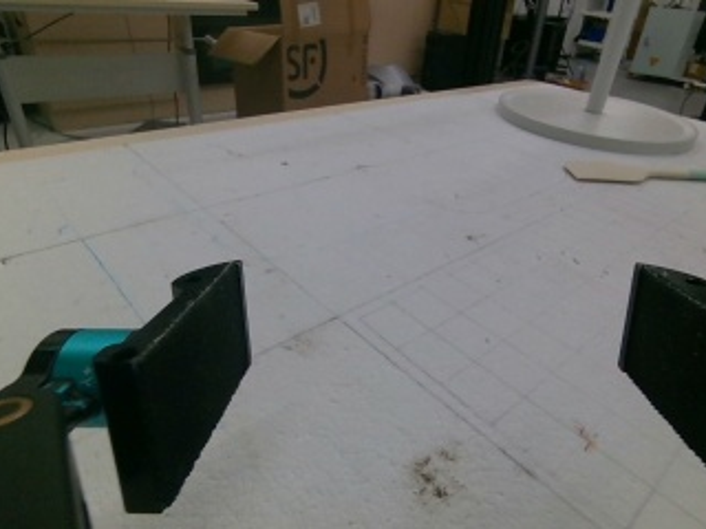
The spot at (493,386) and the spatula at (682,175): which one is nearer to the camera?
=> the spot at (493,386)
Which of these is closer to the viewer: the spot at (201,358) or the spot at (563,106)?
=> the spot at (201,358)
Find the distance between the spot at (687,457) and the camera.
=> 5.9 in
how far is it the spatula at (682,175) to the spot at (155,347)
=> 17.4 in
